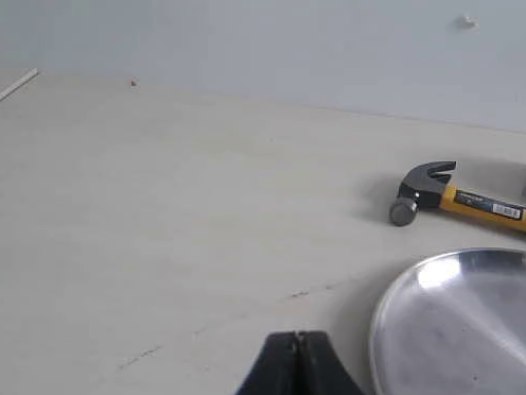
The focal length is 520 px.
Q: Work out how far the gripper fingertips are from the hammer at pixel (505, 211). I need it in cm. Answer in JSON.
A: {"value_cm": 41.5}
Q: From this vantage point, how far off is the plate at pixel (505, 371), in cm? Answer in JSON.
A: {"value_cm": 34.7}
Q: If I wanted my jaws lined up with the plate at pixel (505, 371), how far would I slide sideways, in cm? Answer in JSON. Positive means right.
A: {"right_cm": 14.0}
